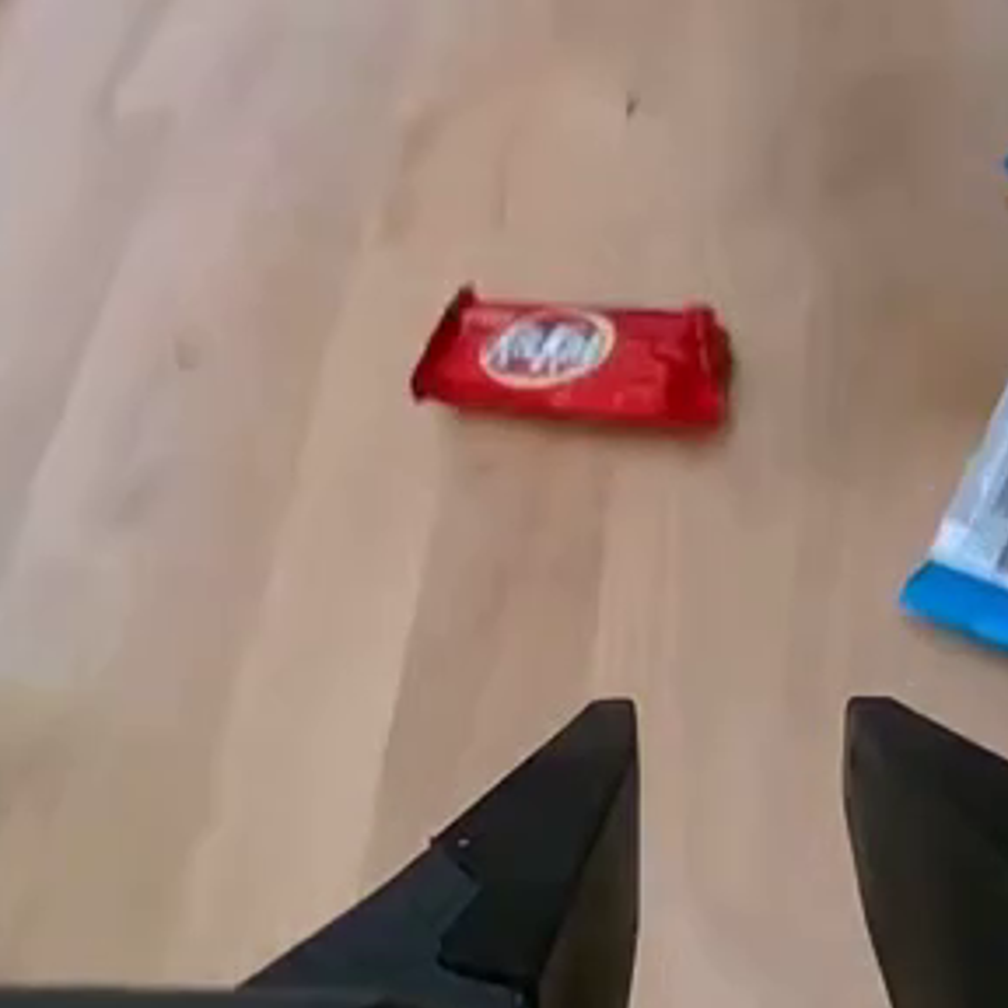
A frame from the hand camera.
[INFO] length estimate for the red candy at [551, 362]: 8.1 cm
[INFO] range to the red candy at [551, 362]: 28.4 cm
